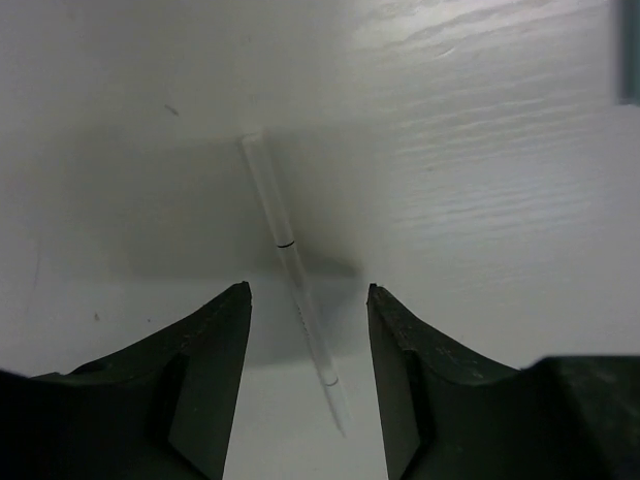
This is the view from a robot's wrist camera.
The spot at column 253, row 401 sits 19 centimetres from the camera.
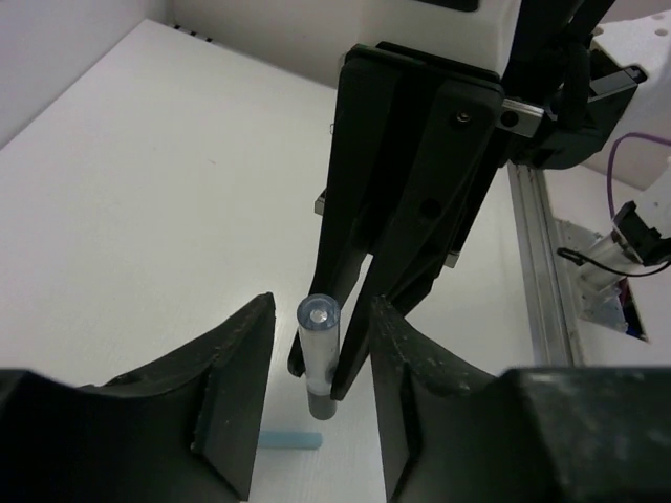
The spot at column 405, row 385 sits 7 centimetres from the camera.
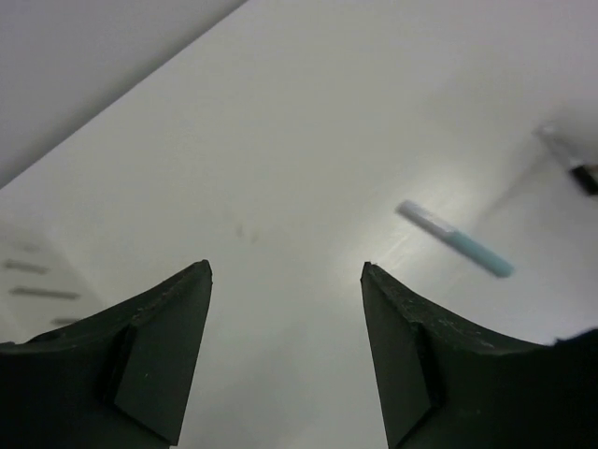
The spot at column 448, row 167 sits 39 centimetres from the camera.
